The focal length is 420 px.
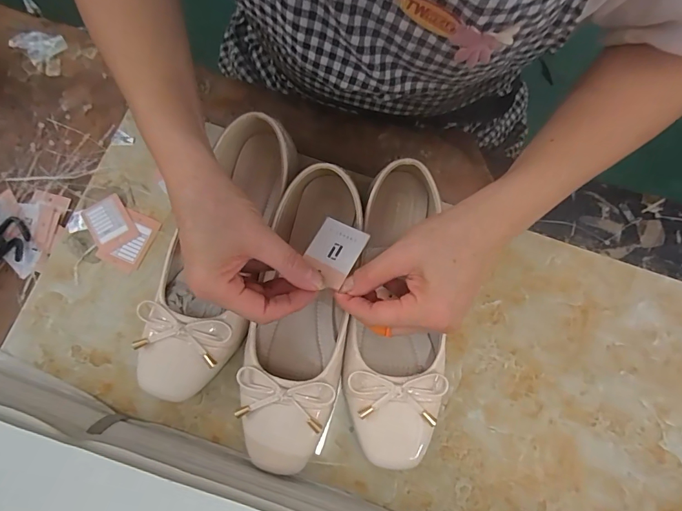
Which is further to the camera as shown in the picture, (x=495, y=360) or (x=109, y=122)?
(x=109, y=122)

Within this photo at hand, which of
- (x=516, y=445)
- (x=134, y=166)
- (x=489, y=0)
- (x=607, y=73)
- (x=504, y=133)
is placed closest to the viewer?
(x=489, y=0)

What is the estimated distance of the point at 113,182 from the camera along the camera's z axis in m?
0.401

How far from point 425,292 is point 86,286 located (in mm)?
307

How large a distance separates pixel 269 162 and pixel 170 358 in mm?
191

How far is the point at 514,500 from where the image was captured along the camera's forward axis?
348mm

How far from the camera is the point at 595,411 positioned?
36.5 cm

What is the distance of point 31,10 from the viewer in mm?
453

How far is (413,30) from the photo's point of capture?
0.849 ft

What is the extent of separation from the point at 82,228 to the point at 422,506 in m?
0.388

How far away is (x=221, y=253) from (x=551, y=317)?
297 millimetres

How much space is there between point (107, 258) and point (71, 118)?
0.518ft

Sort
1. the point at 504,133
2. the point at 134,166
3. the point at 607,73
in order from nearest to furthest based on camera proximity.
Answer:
the point at 607,73, the point at 134,166, the point at 504,133

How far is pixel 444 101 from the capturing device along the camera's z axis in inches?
15.01

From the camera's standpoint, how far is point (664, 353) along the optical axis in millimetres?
378

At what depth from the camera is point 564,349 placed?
37.8 centimetres

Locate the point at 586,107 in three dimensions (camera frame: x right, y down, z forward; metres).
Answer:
(0.176, -0.106, 0.299)

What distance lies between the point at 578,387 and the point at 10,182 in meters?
0.561

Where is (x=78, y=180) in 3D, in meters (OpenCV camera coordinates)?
(-0.253, -0.073, 0.401)

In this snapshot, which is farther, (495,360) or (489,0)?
(495,360)

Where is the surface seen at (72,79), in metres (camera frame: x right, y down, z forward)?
(-0.281, -0.185, 0.433)

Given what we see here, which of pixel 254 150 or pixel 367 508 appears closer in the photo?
pixel 367 508

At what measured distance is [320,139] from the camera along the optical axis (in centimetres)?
41.4
